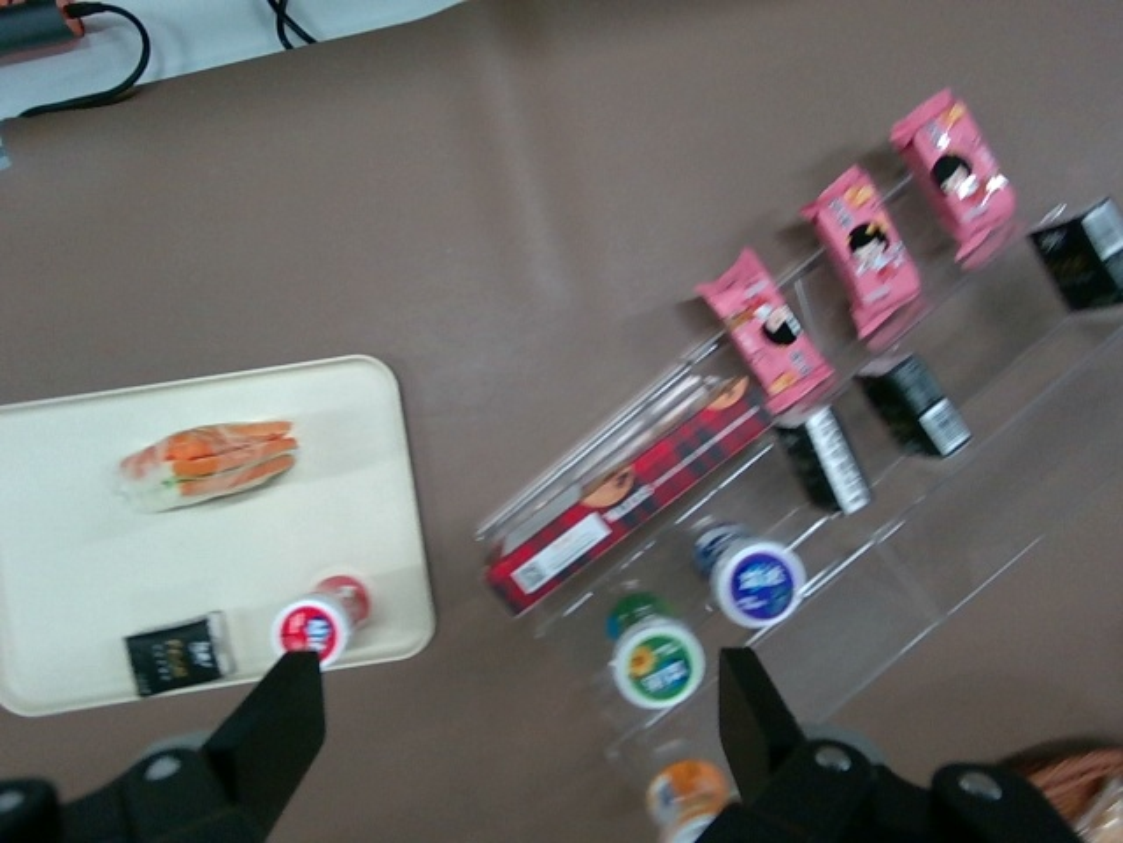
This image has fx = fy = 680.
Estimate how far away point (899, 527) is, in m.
0.61
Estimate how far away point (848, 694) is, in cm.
60.8
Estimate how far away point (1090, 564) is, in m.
0.62
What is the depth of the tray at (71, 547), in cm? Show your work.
Real size ≈ 26.2 cm
Opposite edges: (178, 382), (221, 684)
Size in the image = √((221 - 178)² + (684 - 382)²) = 305 px
Distance = focal length × real size / size in the image = 680 × 26.2 / 305 = 58.4 cm
